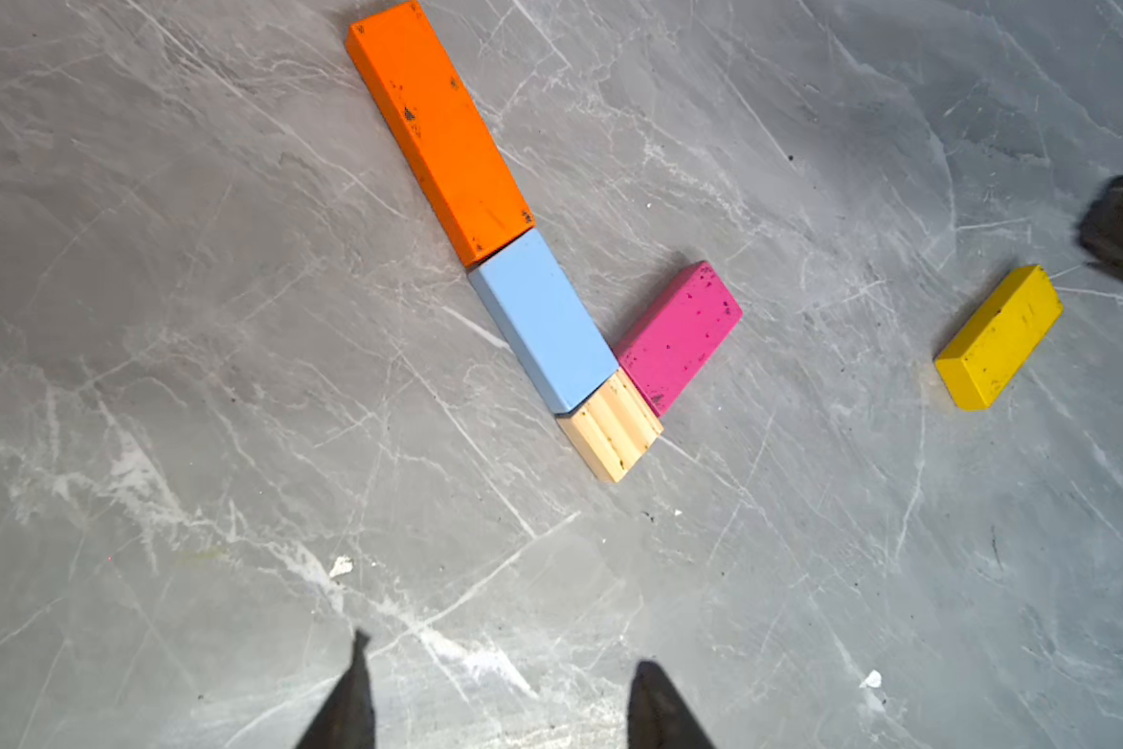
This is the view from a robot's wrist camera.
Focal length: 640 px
By my estimate, the shorter light blue rectangular block at x=543, y=321 is two hundred thirty-seven millimetres from the camera.
A grasp on the shorter magenta-pink rectangular block at x=677, y=334 requires a jaw opening of about thirty-two millimetres.
The long yellow rectangular block at x=999, y=334 is approximately thirty-seven millimetres in width.
The long yellow rectangular block at x=999, y=334 appears at a camera distance of three hundred thirty-five millimetres.
A straight line from the long orange rectangular block at x=438, y=127 to the shorter magenta-pink rectangular block at x=677, y=334 would be one hundred nineteen millimetres long.
